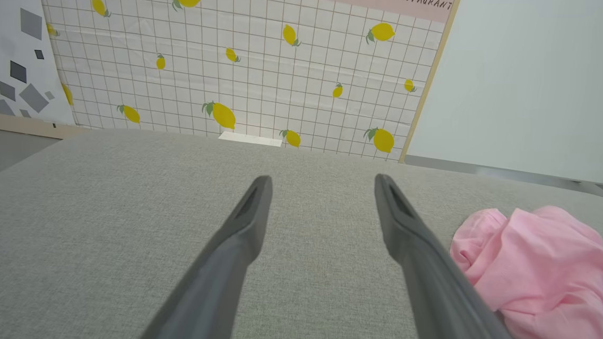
Prompt: How far is the garment @ (x=552, y=275) from me, looking through this camera, in cm?
Response: approx. 18.8 cm

Prompt: how far apart the garment @ (x=552, y=275) and pixel (x=411, y=133)
Use cm.
Response: approx. 78.1 cm

Prompt: Which object lies further away from the lens, pixel (x=158, y=253) or pixel (x=573, y=209)?
Response: pixel (x=573, y=209)

Prompt: Next, the distance between pixel (x=507, y=209) and pixel (x=138, y=20). Use cm.
Response: approx. 104.3 cm

Prompt: Looking at this photo, what's the depth of pixel (x=565, y=316), in cm?
Response: approx. 16.2 cm

Prompt: Give me the depth of pixel (x=411, y=133). Use cm.
Response: approx. 91.2 cm

